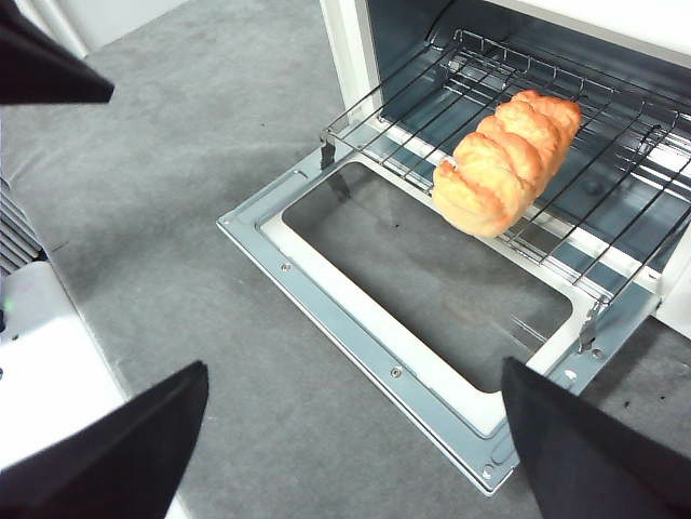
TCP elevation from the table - 0.22 m
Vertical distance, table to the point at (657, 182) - 0.02 m
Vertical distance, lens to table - 0.33 m
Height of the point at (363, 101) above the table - 0.07 m
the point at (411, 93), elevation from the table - 0.04 m
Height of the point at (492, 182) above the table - 0.12 m
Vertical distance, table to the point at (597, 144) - 0.02 m
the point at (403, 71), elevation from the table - 0.07 m
